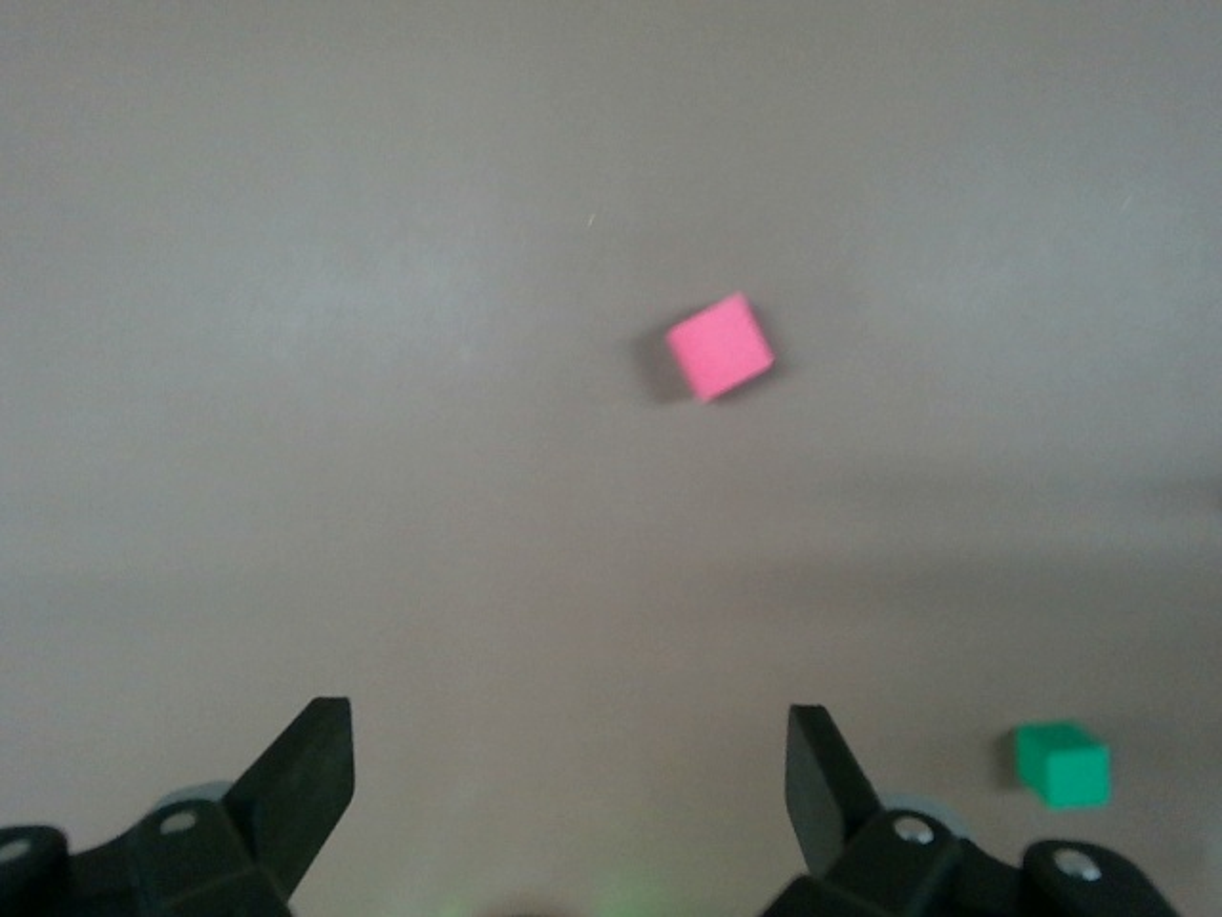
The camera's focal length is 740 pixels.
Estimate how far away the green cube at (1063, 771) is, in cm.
59.9
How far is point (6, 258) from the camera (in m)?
0.617
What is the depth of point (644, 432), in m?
0.626
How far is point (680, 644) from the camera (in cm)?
65.0
